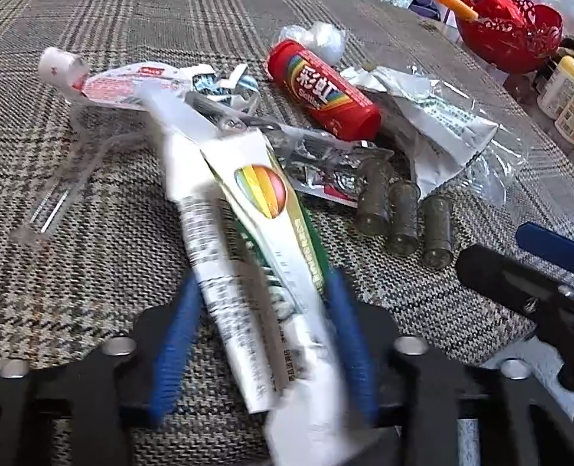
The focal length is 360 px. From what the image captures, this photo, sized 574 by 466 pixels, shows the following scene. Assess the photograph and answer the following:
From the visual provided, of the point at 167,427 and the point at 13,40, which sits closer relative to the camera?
the point at 167,427

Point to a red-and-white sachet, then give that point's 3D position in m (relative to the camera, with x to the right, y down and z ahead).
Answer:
(124, 82), at (-0.086, -0.078, 0.166)

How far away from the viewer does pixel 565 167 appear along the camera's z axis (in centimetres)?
33.0

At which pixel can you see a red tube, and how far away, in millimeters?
[324, 89], 210 millimeters

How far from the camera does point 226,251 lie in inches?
4.73

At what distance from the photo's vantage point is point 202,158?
0.13 metres

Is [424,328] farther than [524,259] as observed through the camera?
No

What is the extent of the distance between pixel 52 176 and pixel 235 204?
103 mm

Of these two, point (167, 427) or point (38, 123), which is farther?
point (38, 123)

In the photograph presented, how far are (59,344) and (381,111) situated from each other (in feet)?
0.69

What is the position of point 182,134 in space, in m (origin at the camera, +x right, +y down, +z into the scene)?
(-0.039, -0.037, 0.128)

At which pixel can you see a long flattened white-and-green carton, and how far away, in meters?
(263, 250), 0.112 meters

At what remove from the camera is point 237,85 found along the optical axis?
187 millimetres

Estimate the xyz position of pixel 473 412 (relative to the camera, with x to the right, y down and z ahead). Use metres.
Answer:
(0.045, 0.045, 0.072)

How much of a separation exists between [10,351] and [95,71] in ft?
0.62

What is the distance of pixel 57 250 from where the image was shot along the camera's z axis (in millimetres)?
130

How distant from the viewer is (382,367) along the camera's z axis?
0.260ft

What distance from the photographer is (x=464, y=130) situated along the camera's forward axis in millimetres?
189

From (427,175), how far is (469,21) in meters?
0.45

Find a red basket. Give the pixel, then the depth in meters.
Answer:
(508, 30), 0.420 meters

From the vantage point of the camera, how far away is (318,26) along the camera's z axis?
0.26m
